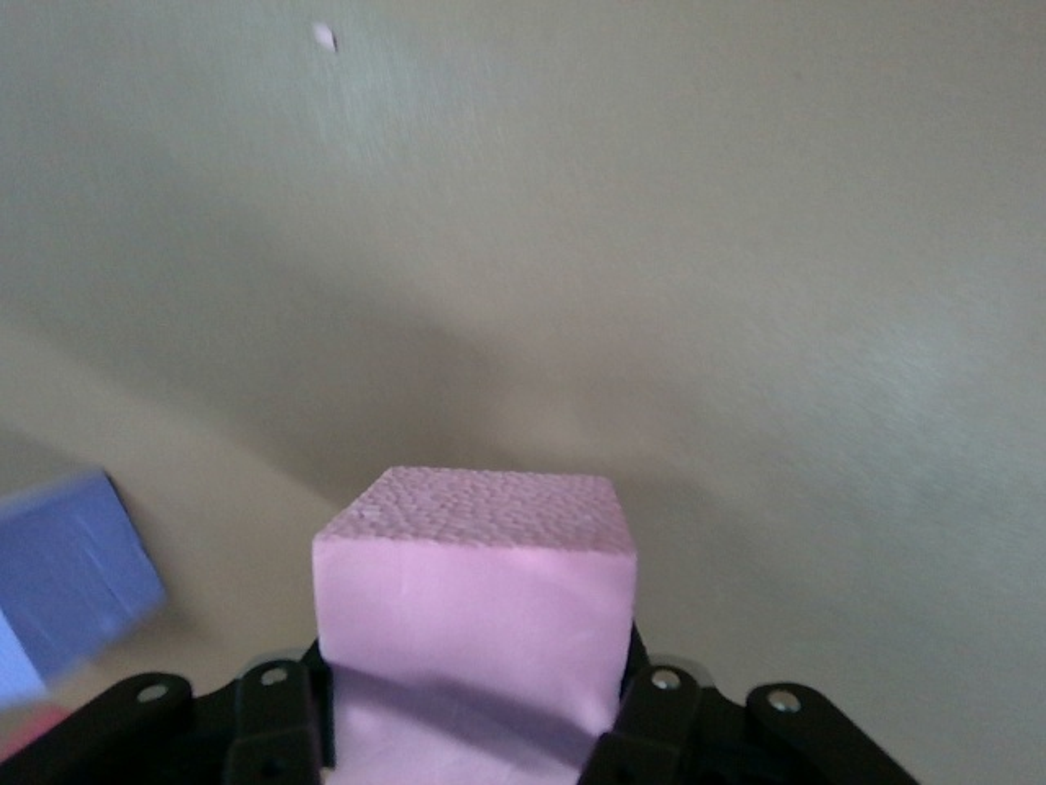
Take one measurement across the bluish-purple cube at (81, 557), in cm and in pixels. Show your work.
Actual span ≈ 7.0 cm
Opposite edges: (81, 473), (81, 659)
Span in pixels = 659 - 473 = 186 px
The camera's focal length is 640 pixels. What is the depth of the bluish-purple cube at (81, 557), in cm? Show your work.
Depth = focal length · actual span / span in pixels = 640 · 7.0 / 186 = 24.1 cm
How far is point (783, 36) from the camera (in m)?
0.199
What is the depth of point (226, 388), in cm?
24.3
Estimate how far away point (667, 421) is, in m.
0.232
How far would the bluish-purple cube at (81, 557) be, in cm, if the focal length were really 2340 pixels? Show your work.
Depth = focal length · actual span / span in pixels = 2340 · 7.0 / 186 = 88.1 cm
